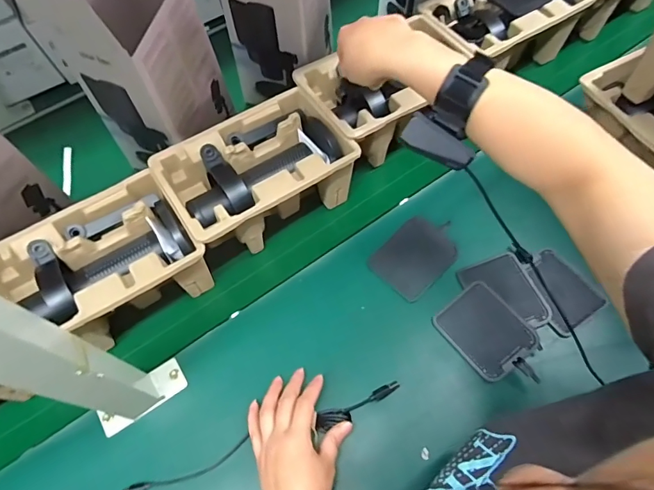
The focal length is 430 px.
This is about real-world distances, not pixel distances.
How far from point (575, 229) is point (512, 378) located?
0.662ft

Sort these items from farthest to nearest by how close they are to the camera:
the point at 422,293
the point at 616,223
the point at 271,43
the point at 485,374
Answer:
the point at 271,43
the point at 422,293
the point at 485,374
the point at 616,223

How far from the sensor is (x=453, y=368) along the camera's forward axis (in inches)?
19.50

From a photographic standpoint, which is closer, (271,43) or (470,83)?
(470,83)

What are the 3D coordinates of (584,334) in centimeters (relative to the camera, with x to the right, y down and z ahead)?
(29.5, 10.3, 49.2)

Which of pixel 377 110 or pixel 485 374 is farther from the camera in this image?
pixel 377 110

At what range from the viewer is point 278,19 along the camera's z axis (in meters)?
0.562

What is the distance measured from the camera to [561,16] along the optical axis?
2.122ft

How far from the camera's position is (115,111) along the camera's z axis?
0.548 metres

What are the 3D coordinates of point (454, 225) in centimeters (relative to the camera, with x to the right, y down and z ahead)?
(17.0, -2.6, 57.5)

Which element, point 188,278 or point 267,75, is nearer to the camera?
point 188,278

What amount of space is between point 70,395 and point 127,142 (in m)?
0.374

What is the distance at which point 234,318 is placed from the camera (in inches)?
21.59

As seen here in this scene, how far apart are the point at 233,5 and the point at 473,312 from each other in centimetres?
50.1

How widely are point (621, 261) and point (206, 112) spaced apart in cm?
52.9

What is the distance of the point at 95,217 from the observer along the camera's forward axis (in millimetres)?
510

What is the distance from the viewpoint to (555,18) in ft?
2.105

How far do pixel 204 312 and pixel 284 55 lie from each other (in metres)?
0.378

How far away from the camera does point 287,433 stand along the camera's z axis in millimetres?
416

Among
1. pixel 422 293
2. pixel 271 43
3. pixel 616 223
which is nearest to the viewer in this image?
pixel 616 223

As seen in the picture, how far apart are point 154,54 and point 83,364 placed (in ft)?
1.098

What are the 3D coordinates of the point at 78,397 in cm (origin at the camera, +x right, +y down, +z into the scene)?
(-21.1, 13.0, 35.8)

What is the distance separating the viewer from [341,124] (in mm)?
542
